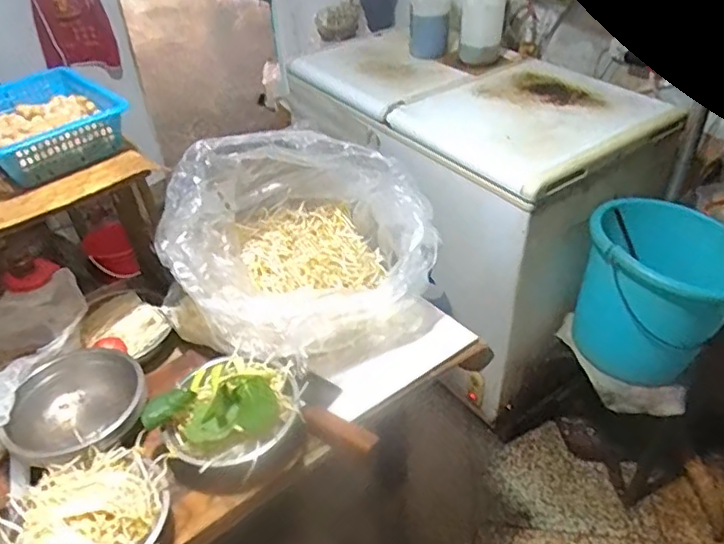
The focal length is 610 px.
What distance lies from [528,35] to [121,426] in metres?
1.673

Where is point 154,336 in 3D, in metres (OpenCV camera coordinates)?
(-0.336, 0.104, 0.982)

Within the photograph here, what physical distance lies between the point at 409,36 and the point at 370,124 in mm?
413

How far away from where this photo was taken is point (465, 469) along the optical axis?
5.326ft

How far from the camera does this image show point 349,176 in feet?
3.717

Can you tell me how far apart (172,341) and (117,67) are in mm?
1450

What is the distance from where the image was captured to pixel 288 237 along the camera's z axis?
1.148 meters

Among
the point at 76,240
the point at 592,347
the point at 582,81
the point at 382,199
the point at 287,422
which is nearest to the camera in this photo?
the point at 287,422

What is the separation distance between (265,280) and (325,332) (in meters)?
0.195

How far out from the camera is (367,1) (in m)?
2.111

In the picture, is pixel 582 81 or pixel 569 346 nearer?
pixel 569 346

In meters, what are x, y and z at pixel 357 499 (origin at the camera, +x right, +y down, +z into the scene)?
(-0.008, 0.425, 1.135)

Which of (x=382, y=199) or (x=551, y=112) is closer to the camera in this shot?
(x=382, y=199)

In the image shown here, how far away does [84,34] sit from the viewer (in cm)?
197.9

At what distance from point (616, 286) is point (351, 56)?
1.014 meters

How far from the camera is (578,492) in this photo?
159.8 cm

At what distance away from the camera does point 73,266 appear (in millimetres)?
2246

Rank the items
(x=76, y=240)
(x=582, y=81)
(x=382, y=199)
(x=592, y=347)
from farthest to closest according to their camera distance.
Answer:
(x=76, y=240) > (x=582, y=81) > (x=592, y=347) > (x=382, y=199)

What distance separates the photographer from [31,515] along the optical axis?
2.271ft

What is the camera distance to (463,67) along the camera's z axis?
1.784 meters

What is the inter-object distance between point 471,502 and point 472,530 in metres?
0.073

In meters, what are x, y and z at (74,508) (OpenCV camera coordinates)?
(-0.323, 0.266, 0.681)

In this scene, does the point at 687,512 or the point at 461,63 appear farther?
the point at 461,63
